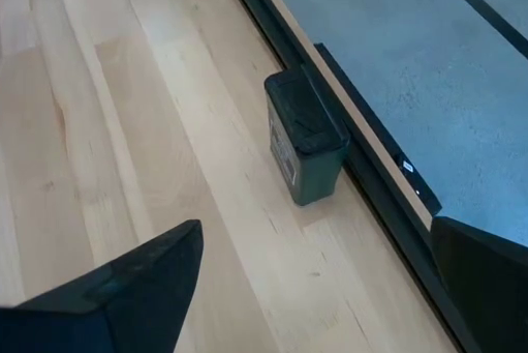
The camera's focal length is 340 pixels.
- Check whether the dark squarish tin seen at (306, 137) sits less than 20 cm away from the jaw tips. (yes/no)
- Yes.
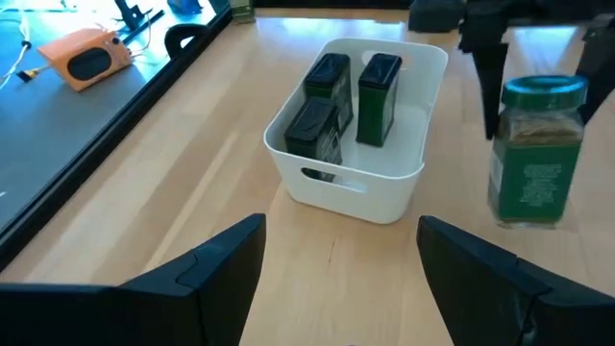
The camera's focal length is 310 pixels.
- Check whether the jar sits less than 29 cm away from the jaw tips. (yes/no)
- Yes.
